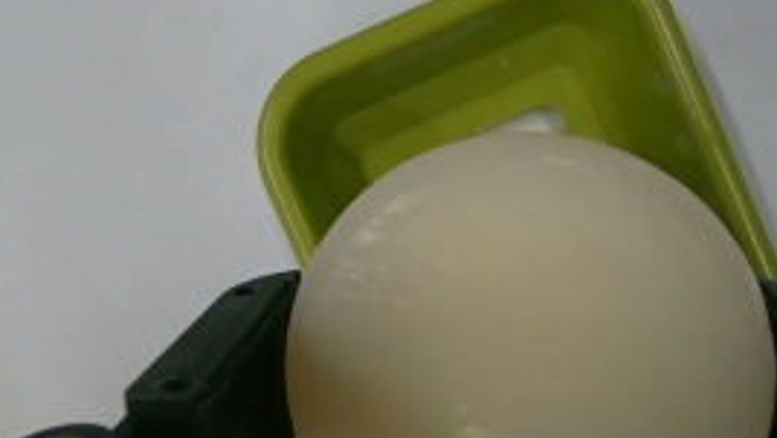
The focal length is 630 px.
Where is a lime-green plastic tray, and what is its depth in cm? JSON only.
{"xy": [552, 42], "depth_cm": 15.0}
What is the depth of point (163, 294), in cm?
17.0
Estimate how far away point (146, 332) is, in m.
0.171
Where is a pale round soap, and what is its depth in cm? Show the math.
Position in the image: (529, 358)
Endpoints: (288, 372), (772, 372)
Apparent size = 772 - 288 = 484 px
Real size ≈ 6.2 cm
Distance from the camera = focal length * real size / apparent size = 630 * 6.2 / 484 = 8.1 cm
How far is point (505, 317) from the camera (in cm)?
7.6
